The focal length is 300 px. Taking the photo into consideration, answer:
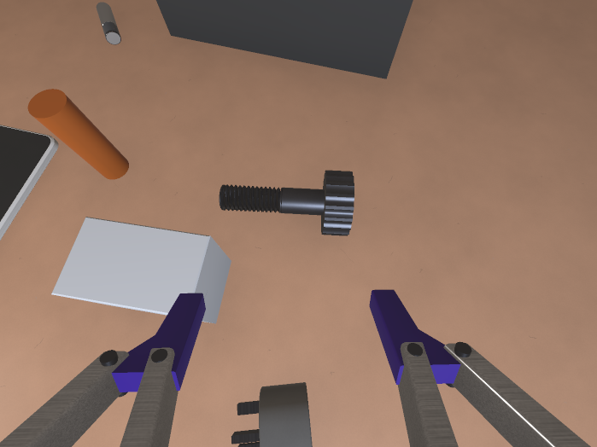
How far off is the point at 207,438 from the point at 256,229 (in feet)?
0.469

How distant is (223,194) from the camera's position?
0.220 meters

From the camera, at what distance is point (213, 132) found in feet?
0.911

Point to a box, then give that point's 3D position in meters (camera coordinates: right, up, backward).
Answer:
(143, 267), at (-0.087, -0.025, -0.170)

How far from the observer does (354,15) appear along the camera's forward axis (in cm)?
25.3

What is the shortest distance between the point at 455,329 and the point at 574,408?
8.3 cm

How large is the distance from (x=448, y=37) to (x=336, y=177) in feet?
0.787

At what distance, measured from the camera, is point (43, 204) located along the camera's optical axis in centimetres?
25.1

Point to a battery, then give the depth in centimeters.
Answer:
(108, 23), 30.9 centimeters

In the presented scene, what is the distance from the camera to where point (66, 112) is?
7.59 inches

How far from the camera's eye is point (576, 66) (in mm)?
308

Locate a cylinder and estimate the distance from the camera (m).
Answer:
(78, 132), 0.207 m

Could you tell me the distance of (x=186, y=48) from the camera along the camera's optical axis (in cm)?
31.6

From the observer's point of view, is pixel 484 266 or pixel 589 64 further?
pixel 589 64

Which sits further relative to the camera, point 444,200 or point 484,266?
point 444,200

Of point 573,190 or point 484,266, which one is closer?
point 484,266

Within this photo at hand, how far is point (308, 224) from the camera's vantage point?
0.245 metres

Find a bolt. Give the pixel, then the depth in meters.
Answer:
(300, 200), 0.217 meters

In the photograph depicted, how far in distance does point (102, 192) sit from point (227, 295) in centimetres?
14.2

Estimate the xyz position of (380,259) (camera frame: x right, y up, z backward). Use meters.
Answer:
(0.063, -0.028, -0.235)

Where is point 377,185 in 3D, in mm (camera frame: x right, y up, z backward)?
(67, 32, -258)

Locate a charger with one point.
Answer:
(278,420)
